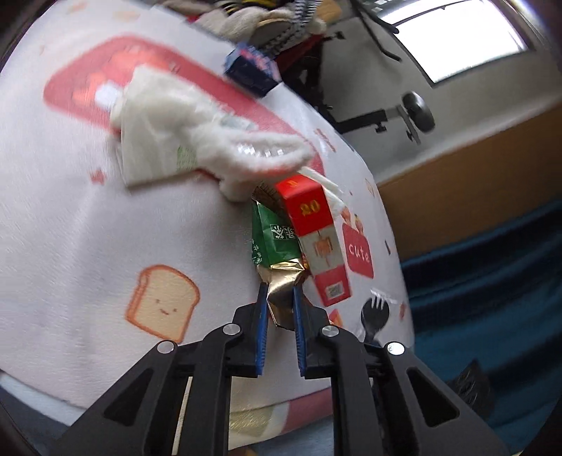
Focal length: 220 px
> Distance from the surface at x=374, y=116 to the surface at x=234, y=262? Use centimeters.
95.0 centimeters
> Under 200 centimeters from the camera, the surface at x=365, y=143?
yes
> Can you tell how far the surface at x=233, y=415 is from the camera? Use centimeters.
10.9 centimeters
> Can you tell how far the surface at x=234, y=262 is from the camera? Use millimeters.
160 millimeters
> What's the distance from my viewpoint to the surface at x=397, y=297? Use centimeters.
40.3 centimeters
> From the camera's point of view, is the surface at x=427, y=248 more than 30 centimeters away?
yes
